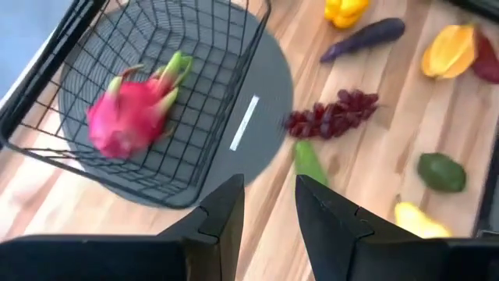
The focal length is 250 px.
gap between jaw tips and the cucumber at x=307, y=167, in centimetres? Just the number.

27.4

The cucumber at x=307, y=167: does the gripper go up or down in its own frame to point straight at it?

down

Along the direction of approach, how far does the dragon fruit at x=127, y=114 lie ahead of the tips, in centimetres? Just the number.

20.5

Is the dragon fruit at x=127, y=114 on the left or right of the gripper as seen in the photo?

left

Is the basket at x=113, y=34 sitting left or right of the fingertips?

left

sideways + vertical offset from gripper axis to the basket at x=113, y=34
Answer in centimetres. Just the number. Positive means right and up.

(-24.2, 8.3)

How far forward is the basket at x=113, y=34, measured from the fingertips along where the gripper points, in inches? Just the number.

14.1

